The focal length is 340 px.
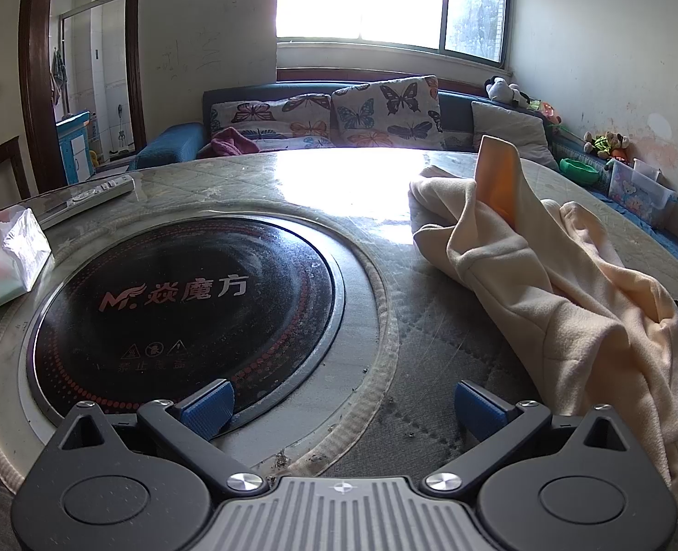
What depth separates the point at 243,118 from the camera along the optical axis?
152.3 cm

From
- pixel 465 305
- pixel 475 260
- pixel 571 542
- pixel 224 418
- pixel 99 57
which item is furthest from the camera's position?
pixel 99 57

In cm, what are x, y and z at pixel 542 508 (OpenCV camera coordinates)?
(3.7, 4.1, 4.3)

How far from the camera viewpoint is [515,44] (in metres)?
2.253

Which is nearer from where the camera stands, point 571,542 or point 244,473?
point 571,542

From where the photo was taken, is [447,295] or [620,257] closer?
[447,295]

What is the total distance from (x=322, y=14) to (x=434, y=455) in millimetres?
2855

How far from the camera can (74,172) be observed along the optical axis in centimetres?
222.2

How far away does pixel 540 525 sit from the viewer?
1.53 inches

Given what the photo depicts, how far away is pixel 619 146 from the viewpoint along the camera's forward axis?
1515mm

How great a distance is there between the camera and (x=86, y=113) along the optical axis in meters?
2.293

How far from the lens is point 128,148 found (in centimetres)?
321.4

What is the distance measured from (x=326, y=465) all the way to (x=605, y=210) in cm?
54.3

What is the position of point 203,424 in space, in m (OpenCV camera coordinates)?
(-0.048, 0.052, 0.106)

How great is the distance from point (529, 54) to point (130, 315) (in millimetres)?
3283

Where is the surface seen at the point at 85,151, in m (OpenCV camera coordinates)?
(-2.386, -1.226, 2.412)

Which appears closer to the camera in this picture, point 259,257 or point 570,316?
point 570,316

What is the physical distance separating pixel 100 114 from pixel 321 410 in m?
4.369

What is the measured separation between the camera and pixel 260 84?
165.4cm

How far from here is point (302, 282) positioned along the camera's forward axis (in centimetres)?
23.2

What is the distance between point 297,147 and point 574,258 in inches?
55.41

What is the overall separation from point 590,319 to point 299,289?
0.173 m

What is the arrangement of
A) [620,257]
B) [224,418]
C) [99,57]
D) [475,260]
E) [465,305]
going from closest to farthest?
1. [224,418]
2. [475,260]
3. [465,305]
4. [620,257]
5. [99,57]
